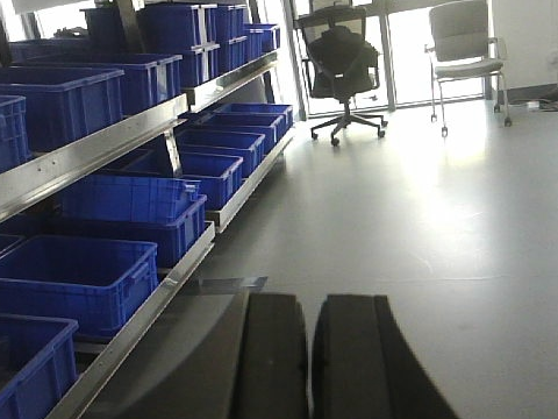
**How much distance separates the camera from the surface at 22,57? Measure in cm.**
about 248 centimeters

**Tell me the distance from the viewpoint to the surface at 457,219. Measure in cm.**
about 253 centimeters

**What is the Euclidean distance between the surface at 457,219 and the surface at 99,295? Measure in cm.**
about 161 centimeters

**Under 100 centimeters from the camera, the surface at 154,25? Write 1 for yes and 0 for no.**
0

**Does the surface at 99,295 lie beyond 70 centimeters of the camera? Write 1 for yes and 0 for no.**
1

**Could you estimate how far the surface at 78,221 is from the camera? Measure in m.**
about 2.02 meters

